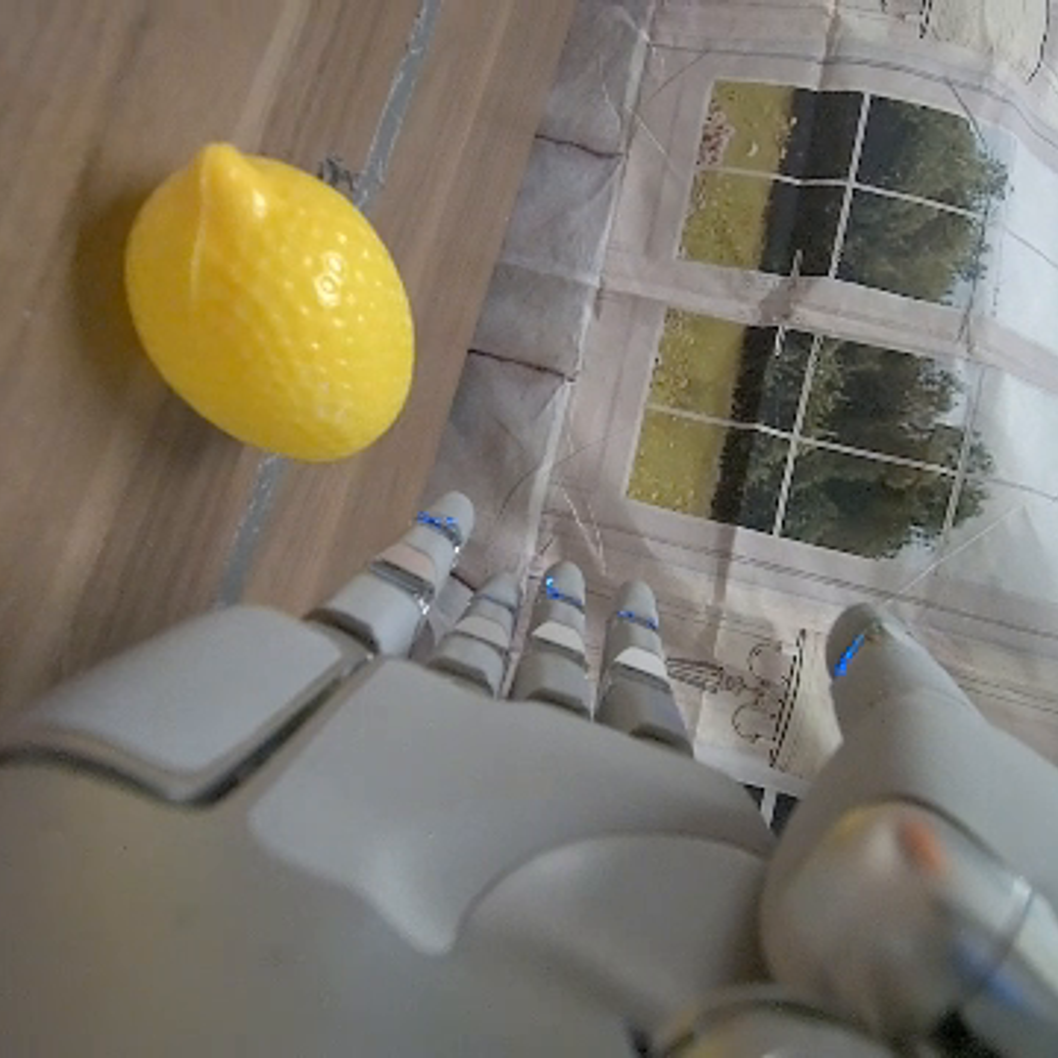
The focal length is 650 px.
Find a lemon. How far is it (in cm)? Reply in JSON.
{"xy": [271, 301], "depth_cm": 13.1}
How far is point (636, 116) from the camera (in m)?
0.543
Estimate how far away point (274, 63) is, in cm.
17.5
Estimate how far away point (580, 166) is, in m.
0.540
